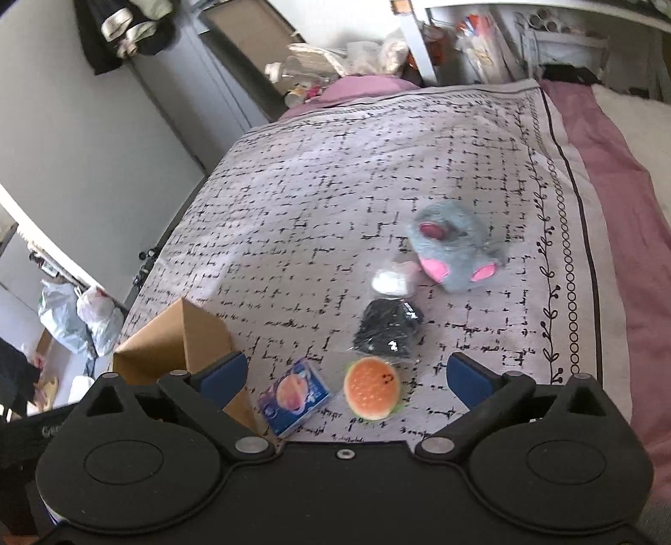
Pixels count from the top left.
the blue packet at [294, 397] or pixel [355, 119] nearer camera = the blue packet at [294, 397]
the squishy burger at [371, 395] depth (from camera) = 24.7 cm
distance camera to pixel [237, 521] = 3.6 cm
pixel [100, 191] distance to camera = 115.8 cm
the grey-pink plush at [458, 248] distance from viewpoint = 26.7 cm
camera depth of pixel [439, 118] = 49.6 cm
